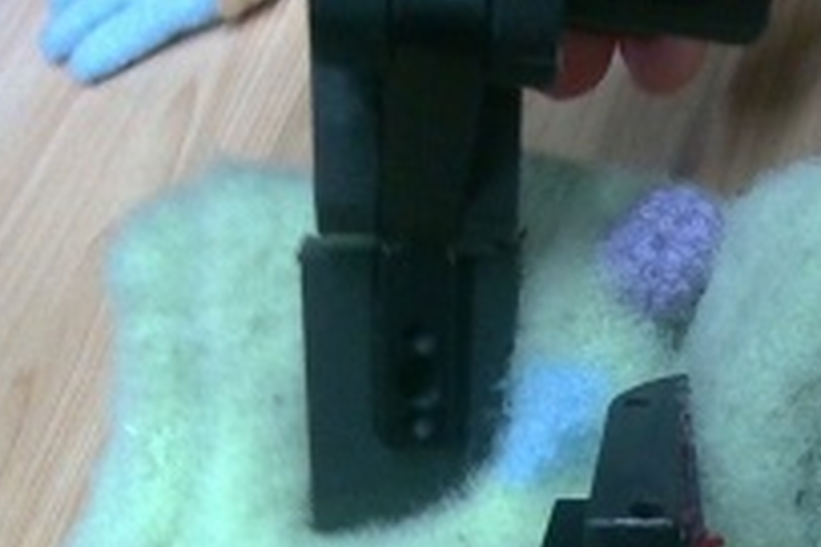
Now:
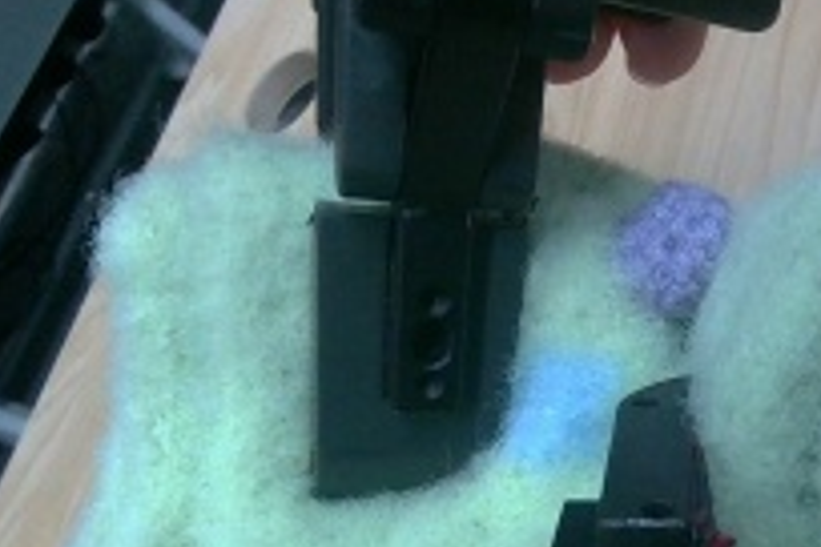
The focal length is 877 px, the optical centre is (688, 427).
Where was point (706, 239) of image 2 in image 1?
moved
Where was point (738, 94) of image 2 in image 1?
hidden
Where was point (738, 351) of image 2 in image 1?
moved
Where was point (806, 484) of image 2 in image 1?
moved
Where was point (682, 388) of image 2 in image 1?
moved
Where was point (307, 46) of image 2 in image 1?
out of view
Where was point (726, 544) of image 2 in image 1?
moved
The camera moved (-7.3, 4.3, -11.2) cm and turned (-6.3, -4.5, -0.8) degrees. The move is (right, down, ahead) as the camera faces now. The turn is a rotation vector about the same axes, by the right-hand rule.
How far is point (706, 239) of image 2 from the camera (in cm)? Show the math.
In image 1: it moved, so can't triangulate
Estimated depth ~ 9.9 cm
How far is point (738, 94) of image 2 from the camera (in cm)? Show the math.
In image 1: hidden, so can't triangulate
Estimated depth ~ 30.1 cm
